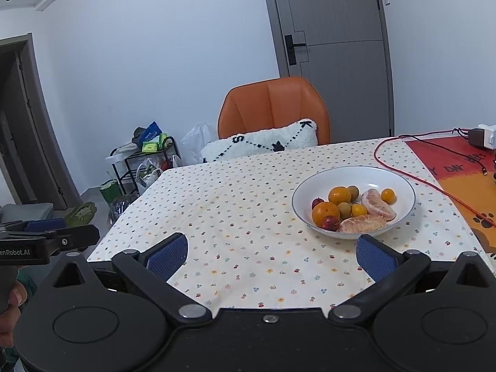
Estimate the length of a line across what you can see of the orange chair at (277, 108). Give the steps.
Real span ≈ 45.8 cm
Endpoints: (222, 105), (327, 111)
Span in the image = √((327 − 222)² + (111 − 105)²) = 105 px
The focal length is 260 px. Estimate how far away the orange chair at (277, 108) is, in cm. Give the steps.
Distance from the camera = focal length × real span ÷ span in the image = 260 × 45.8 ÷ 105 = 113.4 cm
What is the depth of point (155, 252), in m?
0.101
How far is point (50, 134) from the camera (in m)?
2.064
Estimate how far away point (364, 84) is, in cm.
194.2
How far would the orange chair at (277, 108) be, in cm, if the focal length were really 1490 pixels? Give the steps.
Distance from the camera = focal length × real span ÷ span in the image = 1490 × 45.8 ÷ 105 = 649.9 cm
